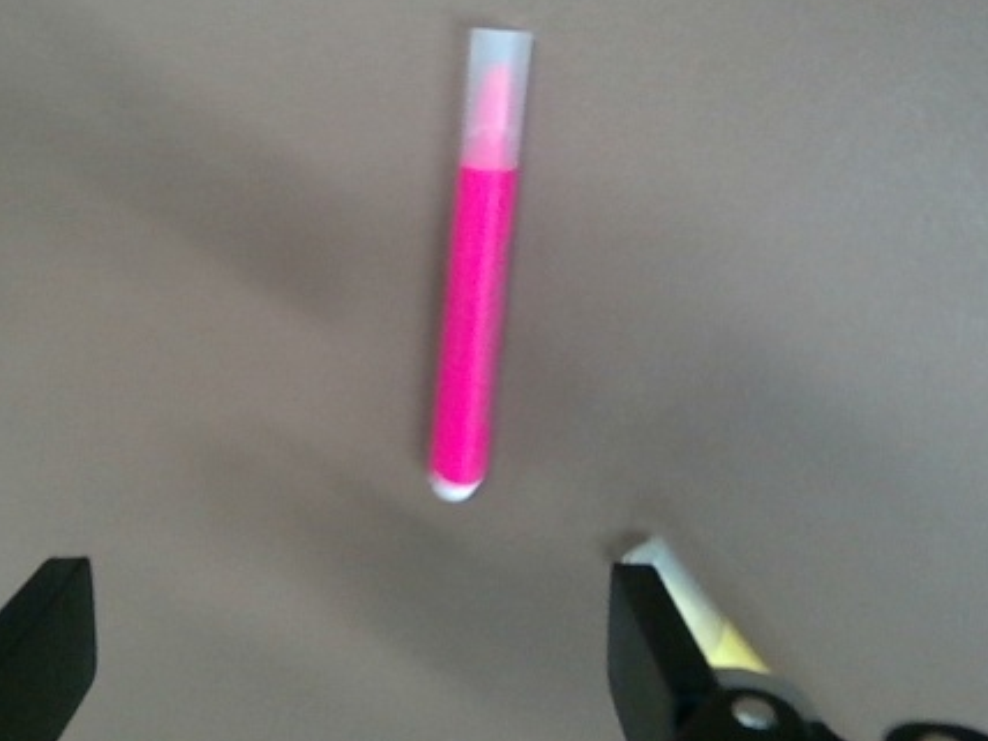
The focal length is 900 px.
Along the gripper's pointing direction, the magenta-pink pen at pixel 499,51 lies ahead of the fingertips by 8 cm.
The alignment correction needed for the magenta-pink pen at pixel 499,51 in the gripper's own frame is 3 cm to the right and 11 cm up.
